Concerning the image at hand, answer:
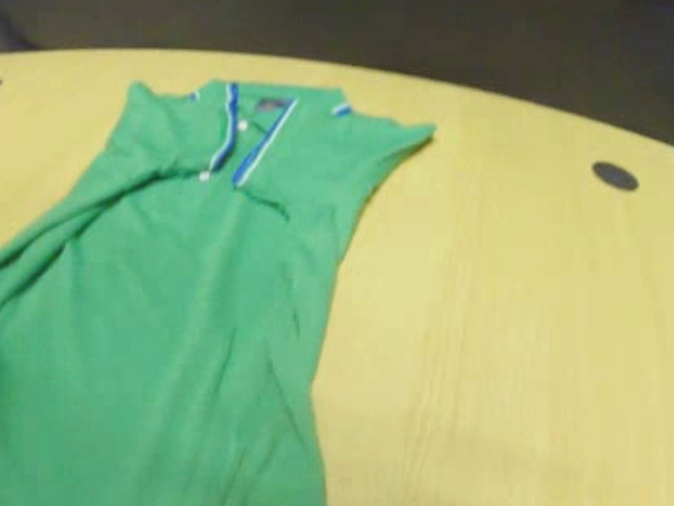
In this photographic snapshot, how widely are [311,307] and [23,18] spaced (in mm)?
812

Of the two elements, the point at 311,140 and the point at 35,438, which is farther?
the point at 311,140

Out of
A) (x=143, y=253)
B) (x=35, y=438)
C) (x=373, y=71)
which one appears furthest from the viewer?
(x=373, y=71)

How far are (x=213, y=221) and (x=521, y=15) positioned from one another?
1.449 ft

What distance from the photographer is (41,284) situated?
315 mm

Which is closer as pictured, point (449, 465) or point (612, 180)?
point (449, 465)

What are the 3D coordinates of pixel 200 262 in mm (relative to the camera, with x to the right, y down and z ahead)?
(-92, 6, 347)

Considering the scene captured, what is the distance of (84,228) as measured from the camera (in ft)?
1.21

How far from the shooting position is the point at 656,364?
0.31m

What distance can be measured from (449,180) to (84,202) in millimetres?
310

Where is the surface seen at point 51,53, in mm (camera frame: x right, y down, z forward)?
(-476, -407, 739)

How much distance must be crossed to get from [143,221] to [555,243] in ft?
1.07

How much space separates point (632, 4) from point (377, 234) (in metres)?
0.43

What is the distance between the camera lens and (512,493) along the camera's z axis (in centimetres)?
23.2

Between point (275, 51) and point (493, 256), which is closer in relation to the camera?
point (493, 256)

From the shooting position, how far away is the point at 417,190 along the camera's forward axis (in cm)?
44.5

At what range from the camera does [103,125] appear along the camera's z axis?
515 millimetres

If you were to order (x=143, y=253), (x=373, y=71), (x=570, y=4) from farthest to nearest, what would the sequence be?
(x=373, y=71) → (x=570, y=4) → (x=143, y=253)

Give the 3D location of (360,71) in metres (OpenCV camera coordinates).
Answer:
(0.032, -0.277, 0.661)

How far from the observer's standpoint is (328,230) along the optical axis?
0.38 m

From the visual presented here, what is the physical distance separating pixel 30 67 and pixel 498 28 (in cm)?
68.6

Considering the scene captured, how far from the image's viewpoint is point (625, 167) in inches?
20.75

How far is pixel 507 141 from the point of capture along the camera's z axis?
54.0cm
